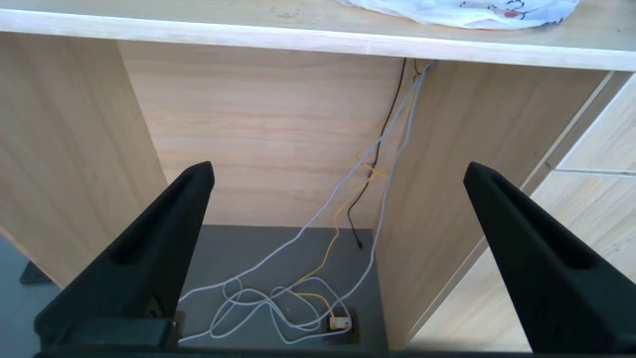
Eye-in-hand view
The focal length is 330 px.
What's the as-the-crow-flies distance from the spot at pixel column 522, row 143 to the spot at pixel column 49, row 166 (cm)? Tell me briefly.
Straight line: 80.2 centimetres.
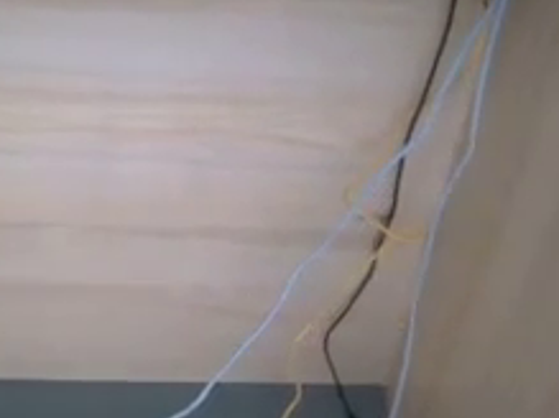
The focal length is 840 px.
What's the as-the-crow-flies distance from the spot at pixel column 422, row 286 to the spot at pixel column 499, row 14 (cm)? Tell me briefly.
Straight line: 40.8 centimetres.
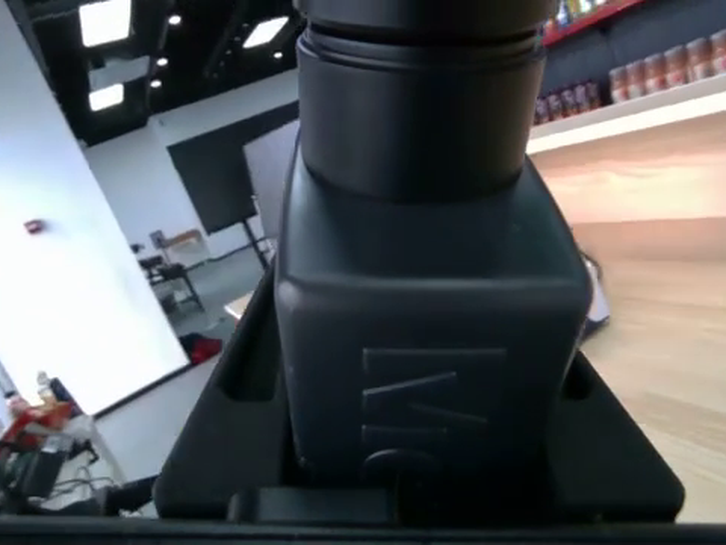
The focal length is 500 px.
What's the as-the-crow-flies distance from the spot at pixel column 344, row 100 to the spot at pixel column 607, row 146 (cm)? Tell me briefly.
Straight line: 82.2 centimetres.
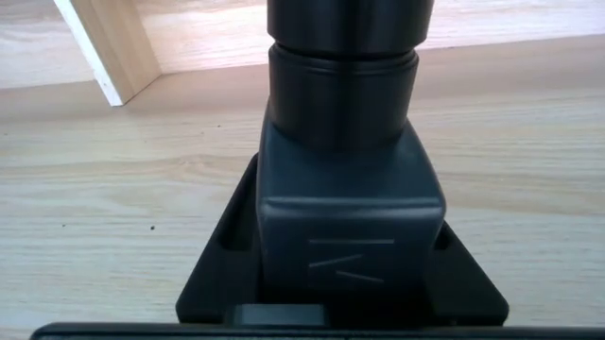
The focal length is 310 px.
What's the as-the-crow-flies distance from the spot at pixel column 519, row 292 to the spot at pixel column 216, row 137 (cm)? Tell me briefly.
Straight line: 24.2 centimetres.
